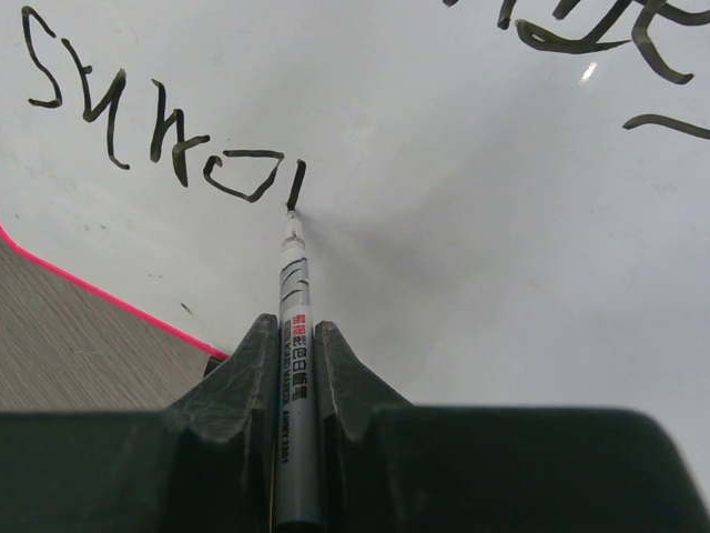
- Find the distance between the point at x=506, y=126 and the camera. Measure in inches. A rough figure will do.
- Somewhere near 6 inches.
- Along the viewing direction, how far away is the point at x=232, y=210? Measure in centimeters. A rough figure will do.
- Maybe 20 centimeters.
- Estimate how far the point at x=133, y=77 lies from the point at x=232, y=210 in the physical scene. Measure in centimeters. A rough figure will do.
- I get 6 centimeters.
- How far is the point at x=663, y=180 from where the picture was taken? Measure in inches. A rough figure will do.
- I'd say 6 inches.
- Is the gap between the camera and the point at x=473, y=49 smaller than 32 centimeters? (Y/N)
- Y
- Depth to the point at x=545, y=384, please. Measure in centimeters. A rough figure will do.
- It's 21 centimeters away.
